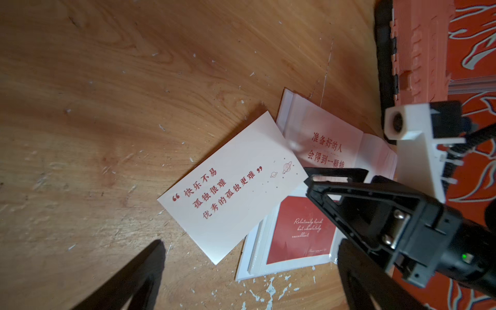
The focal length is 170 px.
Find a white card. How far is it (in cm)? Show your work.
Location: (216, 210)
Endpoints: (186, 232), (286, 144)
Span in the image = sqrt((286 - 186)**2 + (232 - 144)**2) = 133 px
Actual span ~ 15.3 cm
Distance from the camera = focal length * actual span / span in the image = 170 * 15.3 / 133 = 19.6 cm
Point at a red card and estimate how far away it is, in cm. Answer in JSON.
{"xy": [303, 233], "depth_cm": 27.4}
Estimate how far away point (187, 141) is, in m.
0.169
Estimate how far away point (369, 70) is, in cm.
31.9
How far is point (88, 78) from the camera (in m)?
0.126
